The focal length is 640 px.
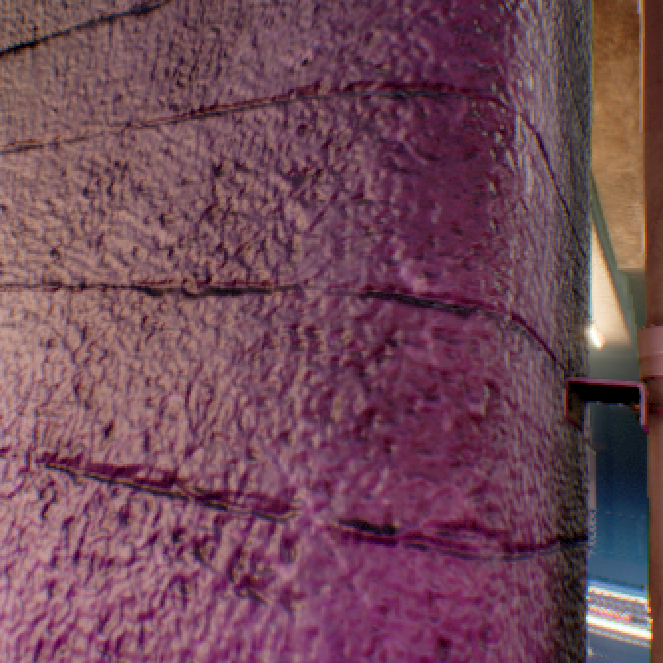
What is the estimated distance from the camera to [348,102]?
1.23m

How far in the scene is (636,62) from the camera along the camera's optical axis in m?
6.79

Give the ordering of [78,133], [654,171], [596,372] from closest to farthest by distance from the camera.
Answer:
[78,133] → [654,171] → [596,372]

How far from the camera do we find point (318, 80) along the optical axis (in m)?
1.26

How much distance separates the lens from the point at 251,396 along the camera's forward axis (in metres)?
1.16

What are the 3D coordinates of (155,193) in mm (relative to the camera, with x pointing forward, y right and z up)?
(1385, -402, 316)

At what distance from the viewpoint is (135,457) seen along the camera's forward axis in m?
1.23

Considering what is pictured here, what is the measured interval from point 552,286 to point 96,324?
41.2 inches

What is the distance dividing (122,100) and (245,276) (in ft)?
2.23

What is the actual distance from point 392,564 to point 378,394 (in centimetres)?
26

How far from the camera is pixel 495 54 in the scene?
4.05ft

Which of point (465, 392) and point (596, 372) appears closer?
point (465, 392)

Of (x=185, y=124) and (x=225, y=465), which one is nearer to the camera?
(x=225, y=465)

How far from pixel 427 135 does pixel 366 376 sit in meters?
0.47

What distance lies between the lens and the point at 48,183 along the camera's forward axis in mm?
1576

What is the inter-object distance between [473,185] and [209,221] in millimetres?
530

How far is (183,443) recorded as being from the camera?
1.19 m

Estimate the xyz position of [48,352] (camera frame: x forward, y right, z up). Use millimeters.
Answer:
(1417, -652, -45)

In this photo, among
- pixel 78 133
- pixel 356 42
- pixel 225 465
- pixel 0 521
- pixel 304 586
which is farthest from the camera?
pixel 78 133

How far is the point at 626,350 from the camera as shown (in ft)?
57.2

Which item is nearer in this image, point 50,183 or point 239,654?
point 239,654

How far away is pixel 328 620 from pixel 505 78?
102 centimetres

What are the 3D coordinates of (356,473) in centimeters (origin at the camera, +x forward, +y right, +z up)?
(108, 3, -22)
